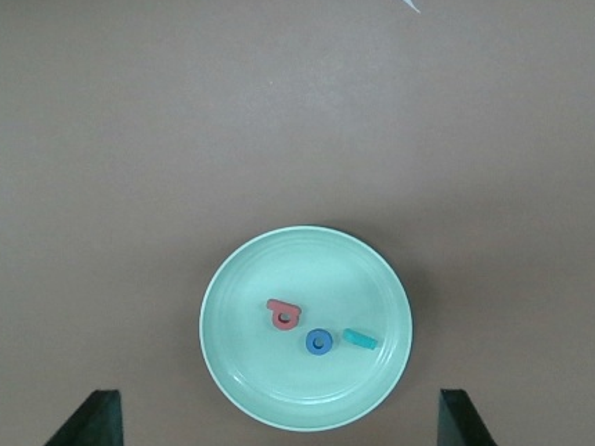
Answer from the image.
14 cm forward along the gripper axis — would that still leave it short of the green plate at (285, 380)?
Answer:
yep
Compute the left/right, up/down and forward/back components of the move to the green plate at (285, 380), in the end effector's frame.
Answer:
left by 2.0 cm, then down by 14.7 cm, then forward by 34.9 cm
